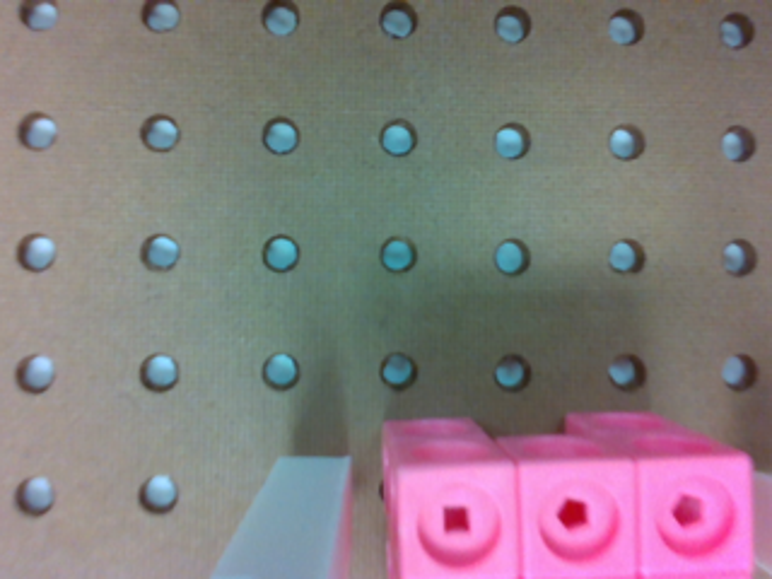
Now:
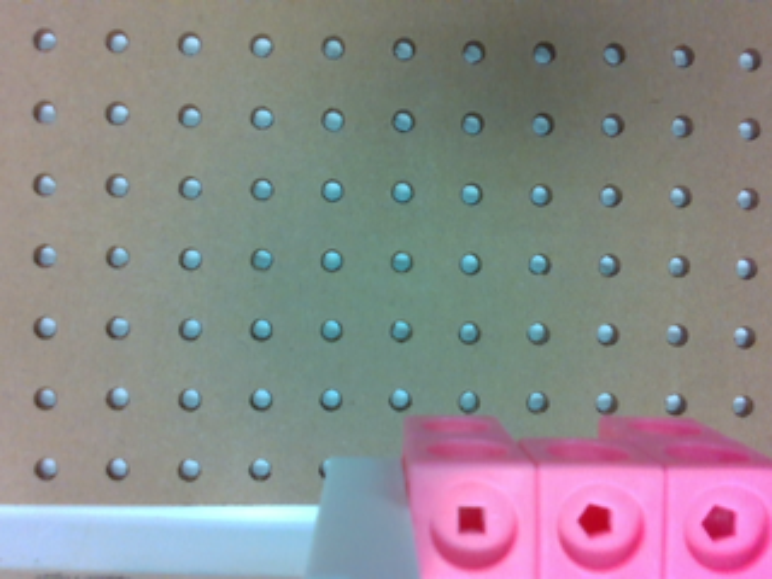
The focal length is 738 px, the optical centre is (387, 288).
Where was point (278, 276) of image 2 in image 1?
[189, 280]
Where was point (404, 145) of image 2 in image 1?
[400, 60]
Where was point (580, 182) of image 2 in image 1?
[690, 120]
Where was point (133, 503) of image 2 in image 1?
out of view
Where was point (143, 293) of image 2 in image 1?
out of view
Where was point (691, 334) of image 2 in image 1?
out of view
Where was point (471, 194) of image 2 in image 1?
[512, 142]
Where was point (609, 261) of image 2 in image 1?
[737, 252]
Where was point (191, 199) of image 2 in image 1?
[37, 149]
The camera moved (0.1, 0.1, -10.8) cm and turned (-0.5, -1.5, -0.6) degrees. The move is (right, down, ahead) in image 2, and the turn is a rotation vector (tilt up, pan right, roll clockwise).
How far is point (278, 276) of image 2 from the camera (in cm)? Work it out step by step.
In image 1: (189, 280)
Lens distortion: small
Without the rotation = (189, 280) rotated by (0.5, 1.5, 0.6) degrees = (210, 272)
Shift in x = 210 - 278 = -68 px
Pixels from centre = 210 - 387 = -177 px
Depth = (focal length · move right - pixels from centre · move ahead) / shift = (738 · 0.1 - (-177) · (-10.8)) / (-68) = (73.8 - 1911.6) / (-68) = -1837.8 / (-68) = 27.0 cm
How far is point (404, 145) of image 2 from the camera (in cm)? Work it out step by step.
In image 1: (400, 60)
Lens distortion: small
Without the rotation = (400, 60) rotated by (0.5, 1.5, 0.6) degrees = (422, 53)
Shift in y = 53 - 145 = -92 px
Pixels from centre = 53 - 288 = -235 px
Depth = (focal length · move down - pixels from centre · move ahead) / shift = (738 · 0.1 - (-235) · (-10.8)) / (-92) = (73.8 - 2538) / (-92) = -2464.2 / (-92) = 26.8 cm
